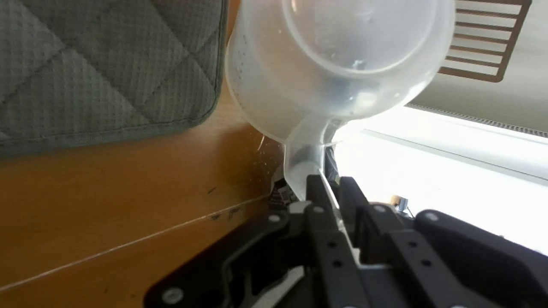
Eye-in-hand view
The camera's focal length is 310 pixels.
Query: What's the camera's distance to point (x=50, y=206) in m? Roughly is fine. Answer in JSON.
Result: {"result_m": 0.19}
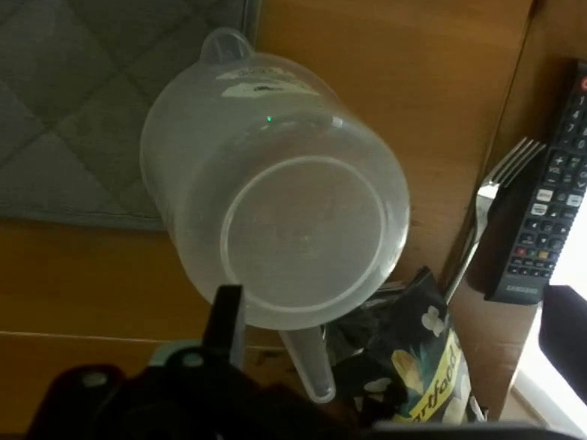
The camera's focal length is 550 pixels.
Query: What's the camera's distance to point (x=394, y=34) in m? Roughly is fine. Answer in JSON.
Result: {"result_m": 0.34}
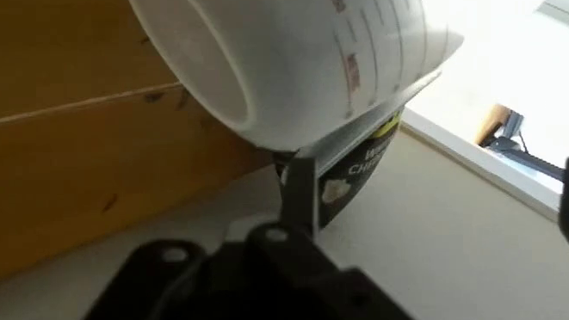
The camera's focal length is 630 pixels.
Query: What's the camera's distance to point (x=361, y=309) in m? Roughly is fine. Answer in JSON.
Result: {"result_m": 0.09}
